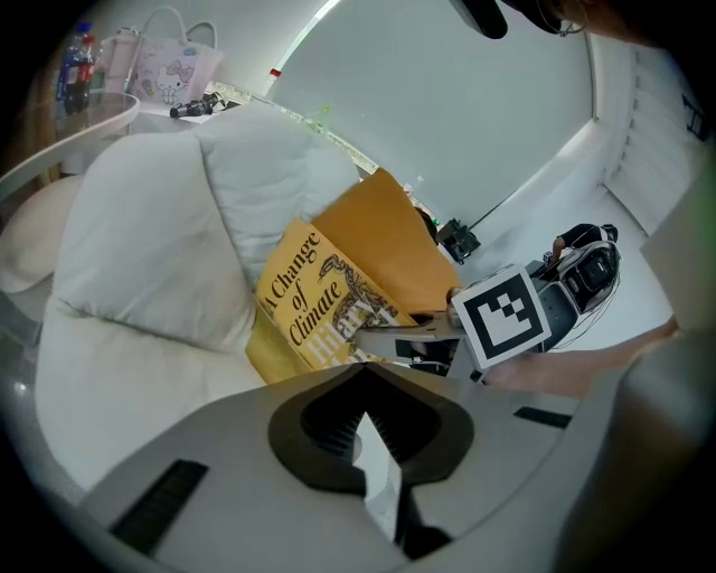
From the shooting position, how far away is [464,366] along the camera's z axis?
0.14 meters

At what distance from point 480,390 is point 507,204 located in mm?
1780

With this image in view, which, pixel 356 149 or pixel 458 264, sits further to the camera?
pixel 458 264

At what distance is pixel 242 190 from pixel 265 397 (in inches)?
11.25

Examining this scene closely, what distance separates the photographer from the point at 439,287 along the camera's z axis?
45.3cm

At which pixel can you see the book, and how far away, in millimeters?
(308, 301), 226 millimeters

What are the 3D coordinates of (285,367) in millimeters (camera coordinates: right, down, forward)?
(-136, 144, 274)

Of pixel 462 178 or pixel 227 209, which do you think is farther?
pixel 462 178

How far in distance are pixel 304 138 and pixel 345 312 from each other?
0.37 meters

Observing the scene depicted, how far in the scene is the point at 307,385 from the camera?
0.08 metres

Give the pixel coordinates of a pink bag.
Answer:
[169,63]

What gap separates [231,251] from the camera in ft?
0.74

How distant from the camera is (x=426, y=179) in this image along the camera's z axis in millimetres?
849

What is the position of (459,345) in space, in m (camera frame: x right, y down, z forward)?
(0.091, 0.053, 0.139)

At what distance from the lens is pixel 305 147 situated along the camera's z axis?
0.29 metres

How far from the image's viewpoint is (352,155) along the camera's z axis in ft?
2.19

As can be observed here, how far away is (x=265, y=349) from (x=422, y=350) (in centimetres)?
27.3

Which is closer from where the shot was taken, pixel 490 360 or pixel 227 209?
pixel 490 360

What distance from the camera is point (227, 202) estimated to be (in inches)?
7.77
